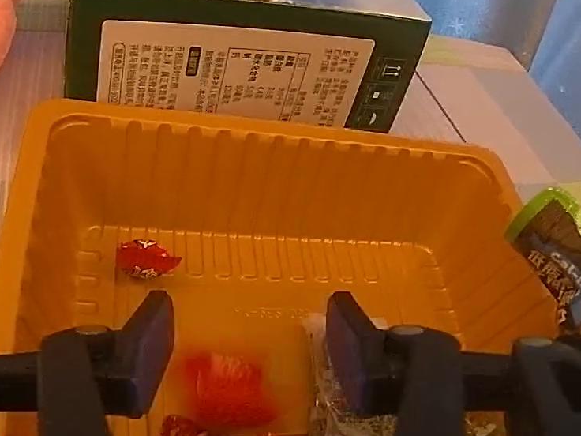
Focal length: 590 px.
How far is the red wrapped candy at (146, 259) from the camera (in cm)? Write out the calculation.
Physical size: about 3.3 cm
Edge pixels: (115, 259), (181, 259)
Size in pixels = 181 - 115 = 66 px
Depth = focal length * physical size / size in pixels = 590 * 3.3 / 66 = 29.5 cm
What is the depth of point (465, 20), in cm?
66.1
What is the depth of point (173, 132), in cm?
29.6
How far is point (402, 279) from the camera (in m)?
0.340
